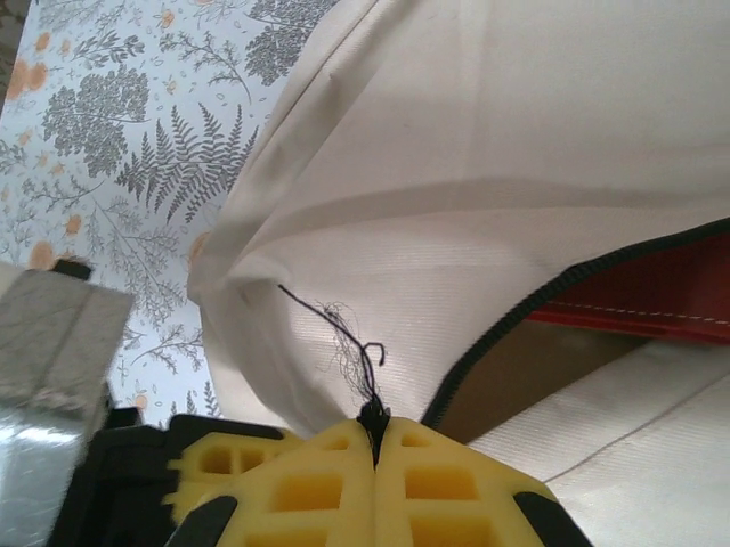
Could you figure out which of the spot at pixel <24, 41> and the spot at pixel <160, 435> is farther away?
the spot at pixel <24, 41>

What is the depth value of the spot at pixel <31, 399>, in cm? Roughly is fine. Don't use digits.
eight centimetres

How far is the spot at pixel <24, 41> to the spot at pixel <112, 18>, in cm? Roughly is fine. Don't use digits.
fifteen centimetres

